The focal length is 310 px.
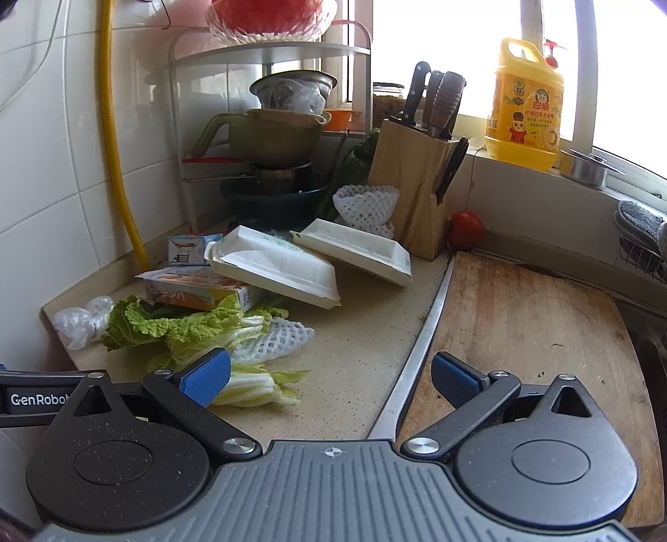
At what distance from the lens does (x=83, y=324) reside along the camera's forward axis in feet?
0.894

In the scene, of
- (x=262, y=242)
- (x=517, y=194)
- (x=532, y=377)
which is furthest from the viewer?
(x=517, y=194)

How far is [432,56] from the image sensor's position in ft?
1.649

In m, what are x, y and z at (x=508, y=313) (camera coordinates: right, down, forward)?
(0.202, 0.034, 0.330)

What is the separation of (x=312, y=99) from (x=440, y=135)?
0.203m

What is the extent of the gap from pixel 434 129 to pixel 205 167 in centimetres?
38.3

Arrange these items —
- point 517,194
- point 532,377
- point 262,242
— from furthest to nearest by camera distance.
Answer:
point 517,194 > point 262,242 > point 532,377

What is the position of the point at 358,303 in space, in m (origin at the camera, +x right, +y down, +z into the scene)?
(0.025, 0.022, 0.374)

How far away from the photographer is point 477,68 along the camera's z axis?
48.3 centimetres

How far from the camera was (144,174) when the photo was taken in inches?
15.72

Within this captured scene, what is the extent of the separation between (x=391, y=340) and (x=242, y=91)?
0.539m

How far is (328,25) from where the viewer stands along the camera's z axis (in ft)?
1.225

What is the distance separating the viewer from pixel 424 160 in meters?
0.406

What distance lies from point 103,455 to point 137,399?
31mm

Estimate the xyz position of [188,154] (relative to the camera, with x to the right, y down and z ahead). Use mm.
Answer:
(-251, -219, 449)

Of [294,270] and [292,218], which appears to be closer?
[294,270]

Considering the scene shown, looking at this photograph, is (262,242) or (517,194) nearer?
(262,242)

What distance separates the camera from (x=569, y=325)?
308 millimetres

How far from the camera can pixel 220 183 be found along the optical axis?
1.765ft

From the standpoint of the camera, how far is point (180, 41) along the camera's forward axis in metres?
0.338

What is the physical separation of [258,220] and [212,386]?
438mm

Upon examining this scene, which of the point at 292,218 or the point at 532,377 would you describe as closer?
the point at 532,377

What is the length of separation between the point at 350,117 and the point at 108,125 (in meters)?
0.457
